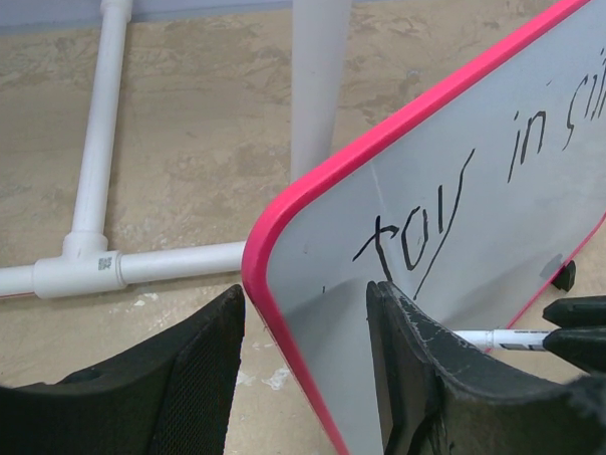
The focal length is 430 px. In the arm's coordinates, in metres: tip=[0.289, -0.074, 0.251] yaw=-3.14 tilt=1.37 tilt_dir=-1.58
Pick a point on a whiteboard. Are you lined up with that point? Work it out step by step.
Whiteboard: pixel (452, 208)
Spot straight below the gripper: (313, 288)
Gap right in the picture ≈ 0.059 m
Gap up in the picture ≈ 0.043 m
Picture right, in the arm's axes = (cos(yaw), sin(yaw)) = (cos(-3.14), sin(-3.14)) = (-1.000, -0.002)
Picture up, in the arm's axes = (-sin(yaw), cos(yaw)) = (0.002, -1.000)
Move = gap right × picture right + gap up × picture up = 0.059 × (-1.000, -0.002) + 0.043 × (0.002, -1.000) = (-0.059, -0.043) m
Goal = tip + move = (0.289, -0.074) + (-0.059, -0.043) = (0.230, -0.117) m
Length of the move = √((-0.059)² + (-0.043)²) = 0.073 m
Lined up (within 0.02 m)? 0.073 ≥ 0.02, so no
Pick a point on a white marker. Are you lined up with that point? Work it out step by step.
White marker: pixel (520, 339)
Spot straight below the gripper: (313, 288)
Gap right in the picture ≈ 0.098 m
Gap up in the picture ≈ -0.002 m
Picture right, in the arm's axes = (cos(yaw), sin(yaw)) = (cos(-3.14), sin(-3.14)) = (-1.000, -0.002)
Picture up, in the arm's axes = (-sin(yaw), cos(yaw)) = (0.002, -1.000)
Move = gap right × picture right + gap up × picture up = 0.098 × (-1.000, -0.002) + (-0.002) × (0.002, -1.000) = (-0.098, 0.002) m
Goal = tip + move = (0.289, -0.074) + (-0.098, 0.002) = (0.191, -0.072) m
Length of the move = √((-0.098)² + 0.002²) = 0.098 m
Lined up (within 0.02 m)? 0.098 ≥ 0.02, so no
